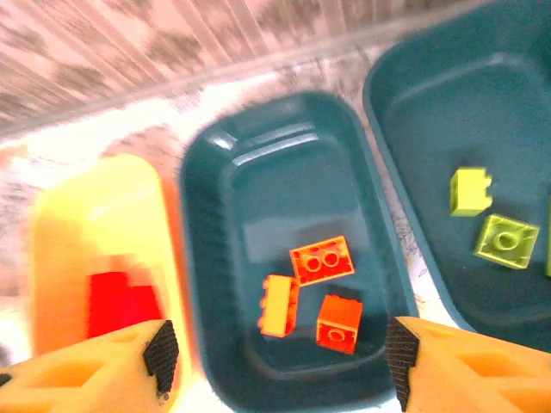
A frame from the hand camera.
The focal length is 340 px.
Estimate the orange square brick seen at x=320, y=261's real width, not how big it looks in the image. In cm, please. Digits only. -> 3.2
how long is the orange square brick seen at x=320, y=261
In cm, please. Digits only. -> 4.9
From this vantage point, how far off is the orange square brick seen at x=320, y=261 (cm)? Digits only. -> 28.6
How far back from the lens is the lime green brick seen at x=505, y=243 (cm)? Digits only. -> 25.3
